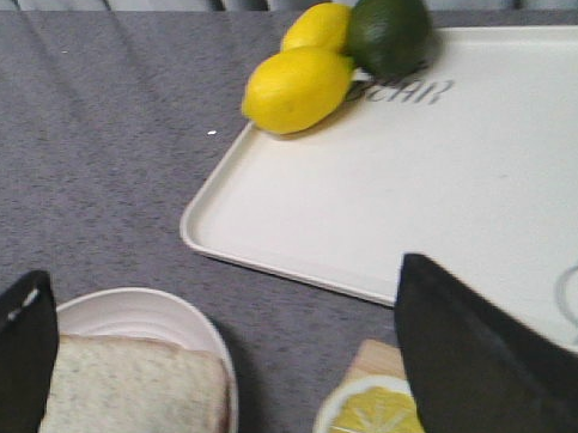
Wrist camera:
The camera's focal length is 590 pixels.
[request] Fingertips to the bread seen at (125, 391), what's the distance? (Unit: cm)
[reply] 21.9 centimeters
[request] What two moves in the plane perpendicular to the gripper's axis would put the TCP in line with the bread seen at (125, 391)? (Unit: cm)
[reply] left 5.3 centimeters, then down 15.6 centimeters
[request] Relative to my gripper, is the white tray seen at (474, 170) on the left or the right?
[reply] right
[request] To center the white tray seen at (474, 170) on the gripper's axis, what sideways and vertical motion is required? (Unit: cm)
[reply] right 16.4 centimeters, then down 8.2 centimeters
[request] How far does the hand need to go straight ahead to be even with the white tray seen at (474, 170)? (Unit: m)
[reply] 0.265 meters
